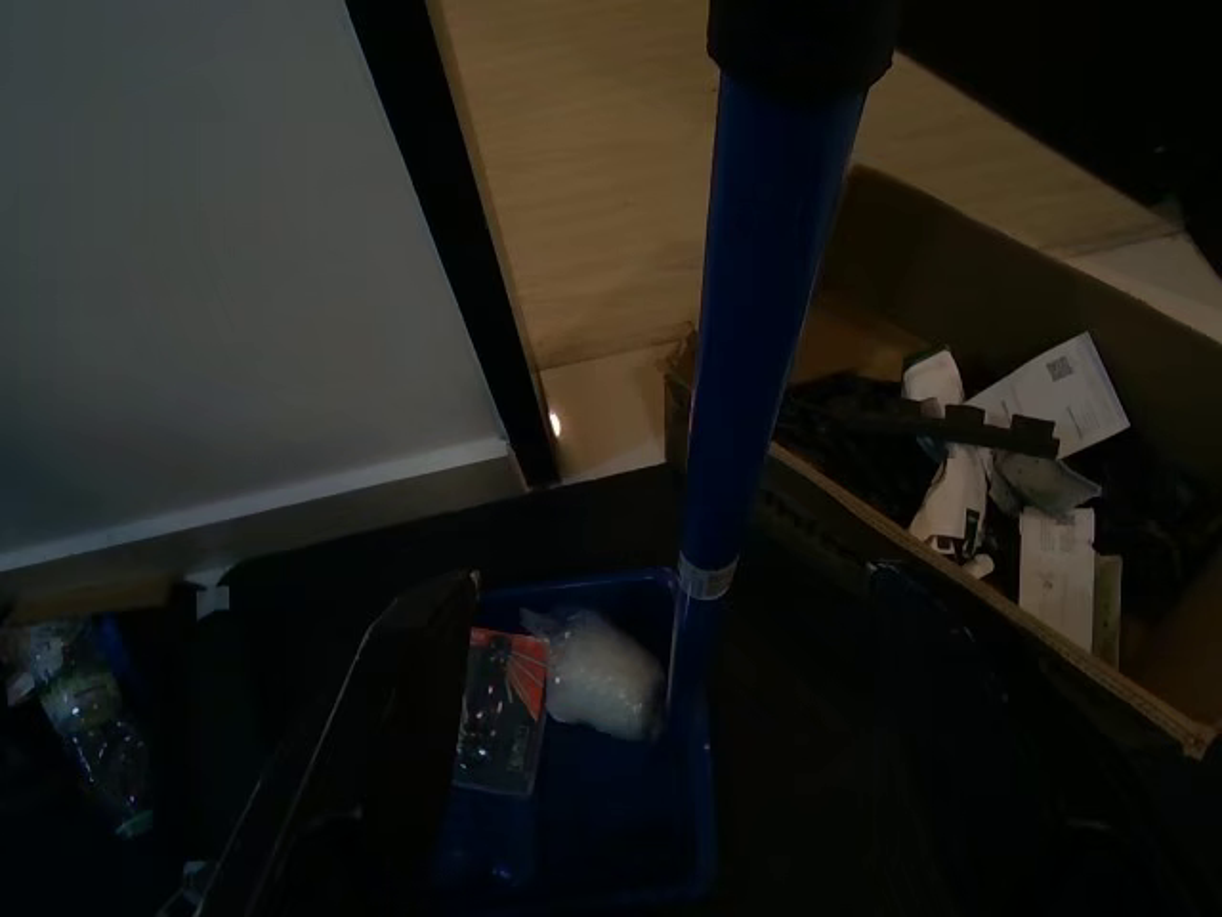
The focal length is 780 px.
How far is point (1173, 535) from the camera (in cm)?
59.8
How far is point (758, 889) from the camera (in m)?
0.55
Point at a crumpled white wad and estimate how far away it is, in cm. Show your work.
Pixel: (602, 673)
Endpoints: (591, 612), (591, 728)
Apparent size = 728 - 612 = 116 px
Physical size ~ 8.7 cm
Depth = focal length * physical size / apparent size = 780 * 8.7 / 116 = 58.5 cm
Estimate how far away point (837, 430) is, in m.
0.66
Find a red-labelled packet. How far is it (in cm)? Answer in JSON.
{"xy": [503, 702], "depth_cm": 60.9}
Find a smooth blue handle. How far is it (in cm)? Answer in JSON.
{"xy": [762, 323], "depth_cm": 12.2}
